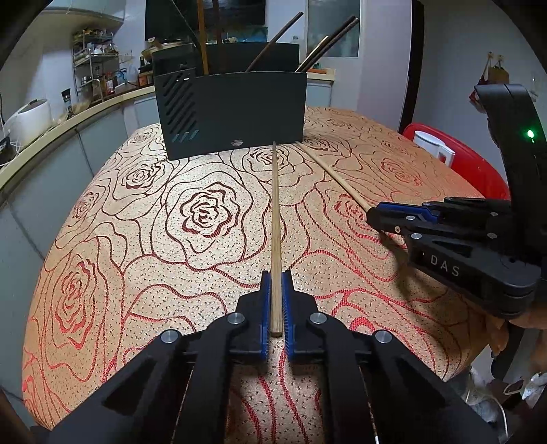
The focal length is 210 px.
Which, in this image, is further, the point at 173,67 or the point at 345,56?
the point at 345,56

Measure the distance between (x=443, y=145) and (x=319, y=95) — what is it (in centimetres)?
75.3

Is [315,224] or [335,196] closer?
[315,224]

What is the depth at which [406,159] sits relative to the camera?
30.1cm

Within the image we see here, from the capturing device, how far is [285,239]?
160 mm

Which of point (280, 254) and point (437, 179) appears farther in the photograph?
point (437, 179)

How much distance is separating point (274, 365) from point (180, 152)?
11.12 inches

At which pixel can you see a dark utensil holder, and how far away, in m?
(236,113), 0.253 m

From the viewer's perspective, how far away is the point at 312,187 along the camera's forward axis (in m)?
0.214

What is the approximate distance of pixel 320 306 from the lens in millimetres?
119

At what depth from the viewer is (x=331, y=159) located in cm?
27.0

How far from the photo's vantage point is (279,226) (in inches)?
6.66

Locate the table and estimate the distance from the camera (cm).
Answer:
(137, 212), 18.3 cm

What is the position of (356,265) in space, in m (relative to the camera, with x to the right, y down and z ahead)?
(0.060, 0.028, 0.142)

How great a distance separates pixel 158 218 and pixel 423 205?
0.760 feet

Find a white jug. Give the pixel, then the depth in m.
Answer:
[434,147], 0.543 m

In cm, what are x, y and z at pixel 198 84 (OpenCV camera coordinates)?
(-9.4, -17.8, 20.9)

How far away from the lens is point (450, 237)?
3.40 inches

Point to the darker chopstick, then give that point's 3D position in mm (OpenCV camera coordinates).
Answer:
(275, 219), at (2, -6, 176)

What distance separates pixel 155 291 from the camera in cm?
12.1

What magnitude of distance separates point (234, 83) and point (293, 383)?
0.302m
